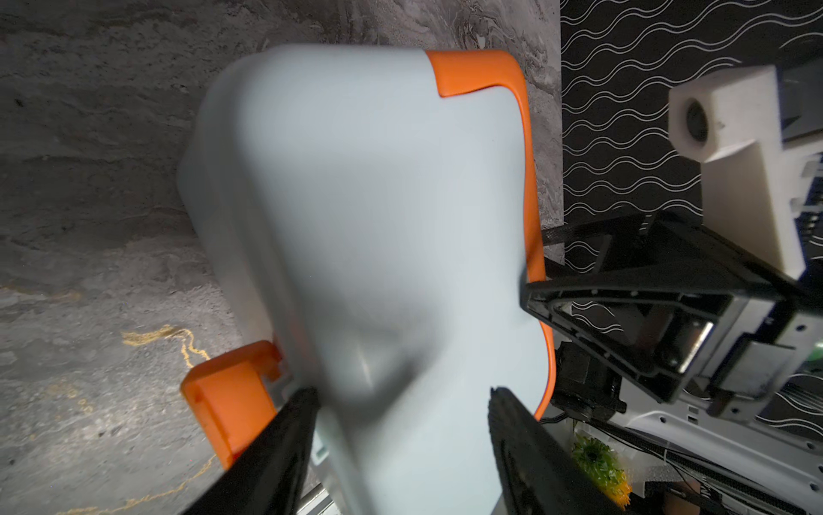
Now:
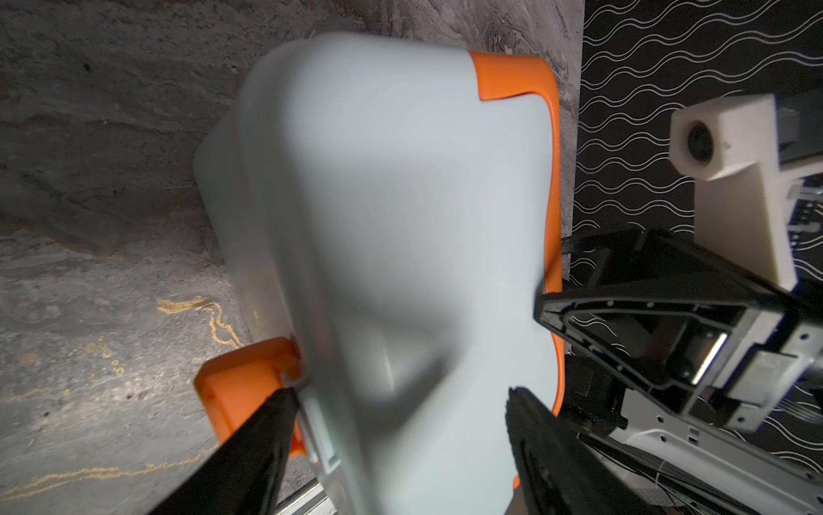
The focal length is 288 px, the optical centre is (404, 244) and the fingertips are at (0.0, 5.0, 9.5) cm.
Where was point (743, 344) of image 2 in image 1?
[732, 334]
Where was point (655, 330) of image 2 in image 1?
[646, 317]
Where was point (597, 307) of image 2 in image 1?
[581, 296]
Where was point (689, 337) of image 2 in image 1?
[678, 326]
